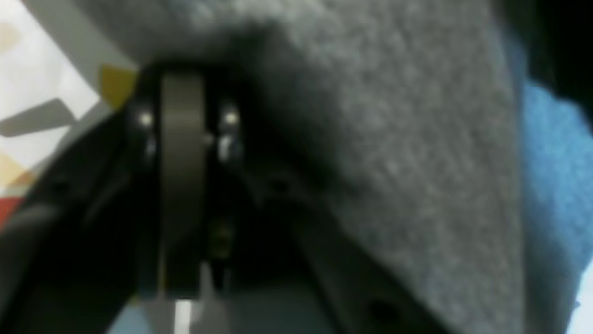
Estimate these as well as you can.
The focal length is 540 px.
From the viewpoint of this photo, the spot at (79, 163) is 8.8 centimeters away.
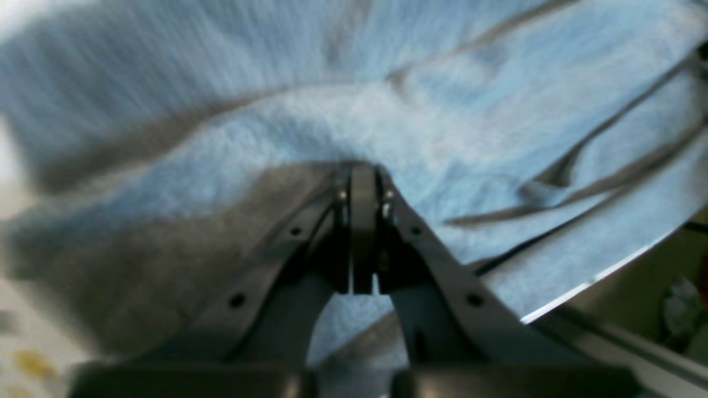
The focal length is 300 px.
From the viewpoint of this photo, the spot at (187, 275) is 12.5 centimeters away.
